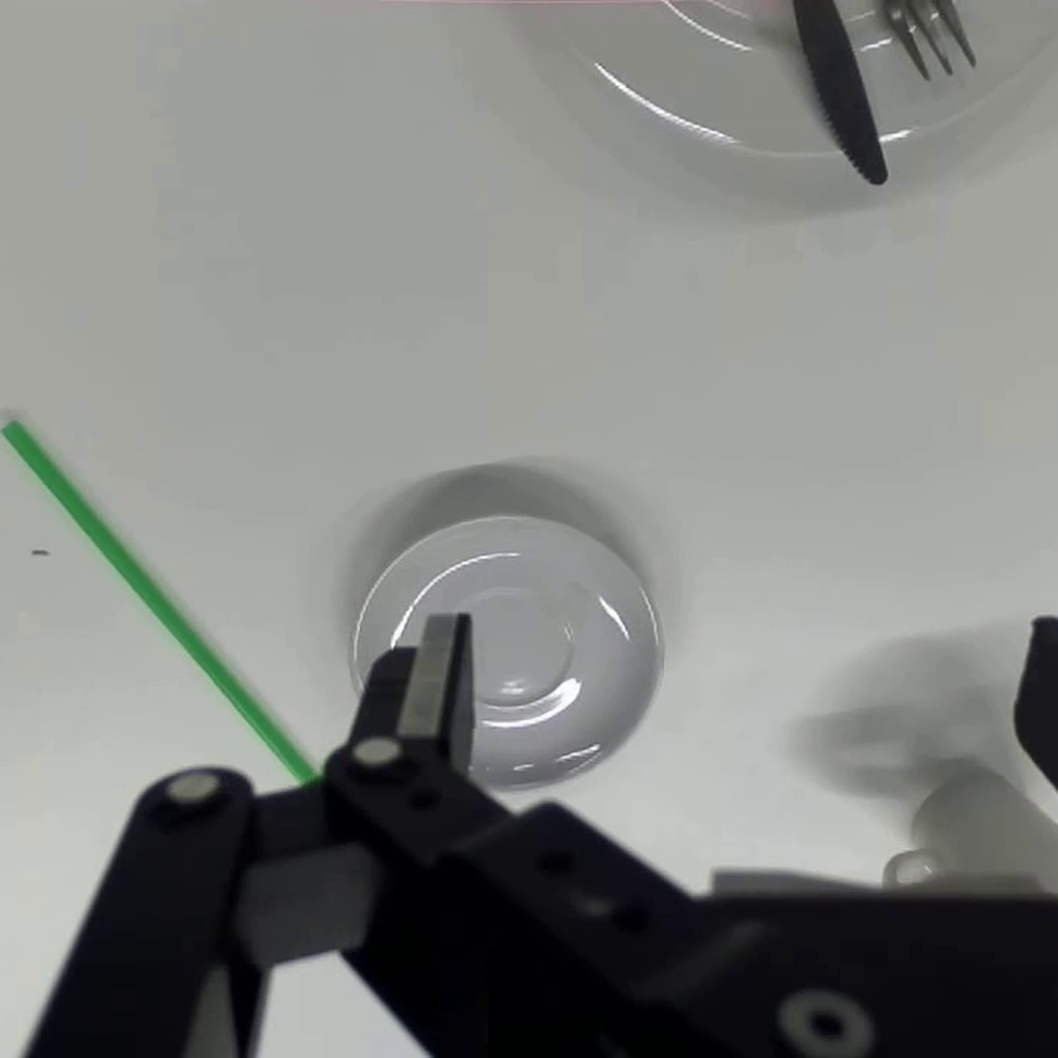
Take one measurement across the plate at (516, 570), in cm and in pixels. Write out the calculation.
Actual size ≈ 14.3 cm
Opposite edges: (403, 553), (629, 732)
Apparent size = √((629 - 403)² + (732 - 553)²) = 288 px
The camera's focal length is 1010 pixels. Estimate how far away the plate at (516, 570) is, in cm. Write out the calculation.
Distance from the camera = focal length × actual size / apparent size = 1010 × 14.3 / 288 = 50.1 cm
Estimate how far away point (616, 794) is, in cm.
51.2
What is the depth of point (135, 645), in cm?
47.2
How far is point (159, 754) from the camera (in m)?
0.493
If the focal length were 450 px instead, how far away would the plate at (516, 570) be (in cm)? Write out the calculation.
Distance from the camera = focal length × actual size / apparent size = 450 × 14.3 / 288 = 22.3 cm
